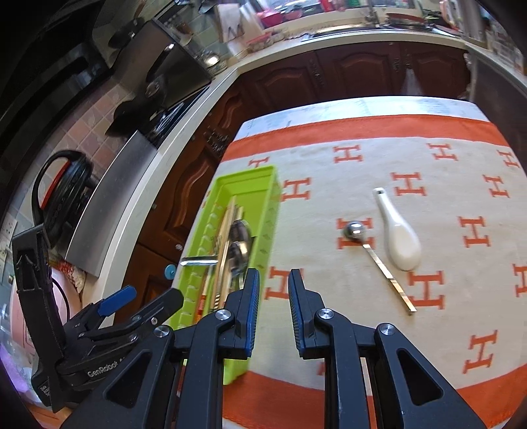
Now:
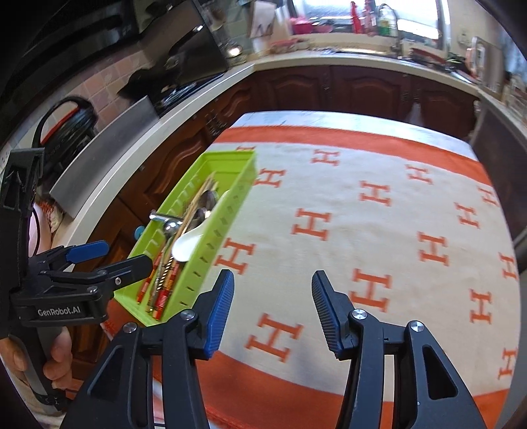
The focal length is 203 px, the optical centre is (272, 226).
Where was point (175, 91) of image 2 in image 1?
[164, 116]
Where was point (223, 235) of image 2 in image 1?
[265, 266]
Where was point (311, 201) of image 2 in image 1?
[348, 208]
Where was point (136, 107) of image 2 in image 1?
[129, 144]
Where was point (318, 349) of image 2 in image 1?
hidden
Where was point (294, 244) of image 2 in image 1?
[344, 259]
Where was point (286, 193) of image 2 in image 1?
[318, 204]
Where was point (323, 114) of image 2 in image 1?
[326, 104]
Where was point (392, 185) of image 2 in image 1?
[421, 170]
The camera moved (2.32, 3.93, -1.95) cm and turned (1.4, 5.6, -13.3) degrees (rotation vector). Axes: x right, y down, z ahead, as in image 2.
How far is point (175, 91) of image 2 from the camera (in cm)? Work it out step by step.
In image 1: (164, 116)
Lens distortion: too large to triangulate
Depth by eye ~ 62.6 cm
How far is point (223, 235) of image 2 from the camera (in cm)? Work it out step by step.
In image 1: (265, 266)
Lens distortion: small
With the camera's turn undone = (265, 266) rotated by (-1.4, -5.6, 13.3) degrees = (235, 267)
Disparity in y = 267 - 235 = 32 px
Pixels from centre = 267 - 226 = 41 px
Depth = (focal length * move down - pixels from centre * move ahead) / disparity = (203 * 3.93 - 41 * (-1.95)) / 32 = (797.79 - (-79.95)) / 32 = 877.74 / 32 = 27.4 cm
